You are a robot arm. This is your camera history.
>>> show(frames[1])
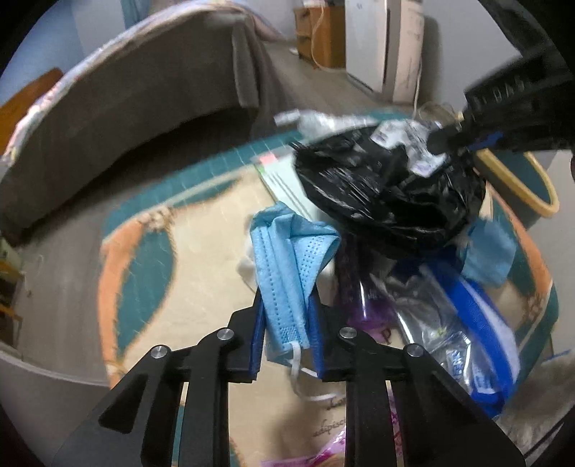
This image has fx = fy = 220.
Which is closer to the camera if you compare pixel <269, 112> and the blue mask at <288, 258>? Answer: the blue mask at <288, 258>
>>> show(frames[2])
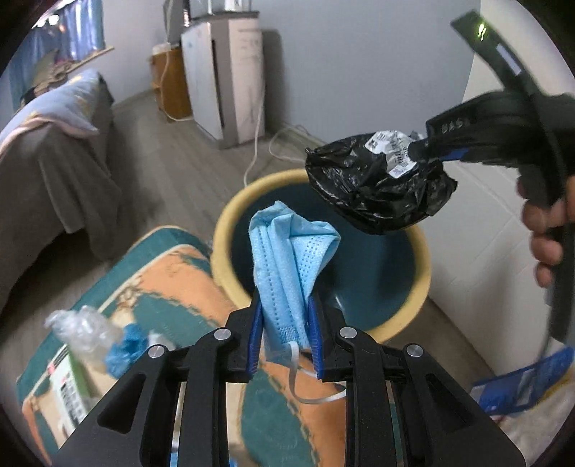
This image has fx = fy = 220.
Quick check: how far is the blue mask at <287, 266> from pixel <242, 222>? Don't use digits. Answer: one hundred seventy-three millimetres
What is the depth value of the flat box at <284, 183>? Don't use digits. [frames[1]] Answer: one hundred eighty-six millimetres
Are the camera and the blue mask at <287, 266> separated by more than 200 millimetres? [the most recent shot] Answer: no
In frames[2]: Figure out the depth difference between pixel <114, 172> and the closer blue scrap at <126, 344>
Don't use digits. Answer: six hundred sixty-one millimetres
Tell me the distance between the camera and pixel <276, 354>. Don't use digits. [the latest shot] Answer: ninety-seven millimetres
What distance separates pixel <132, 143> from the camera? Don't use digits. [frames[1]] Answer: five hundred sixty-eight millimetres
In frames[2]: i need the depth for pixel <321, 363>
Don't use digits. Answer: sixty-three millimetres
